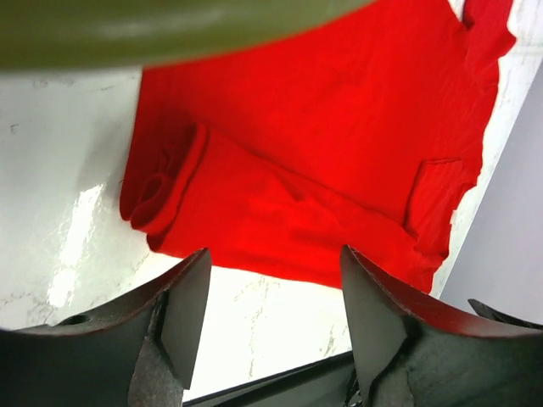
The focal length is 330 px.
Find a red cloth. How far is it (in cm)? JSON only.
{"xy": [280, 153], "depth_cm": 25.7}
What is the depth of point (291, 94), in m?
0.247
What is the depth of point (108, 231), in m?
0.188
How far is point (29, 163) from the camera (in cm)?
15.2
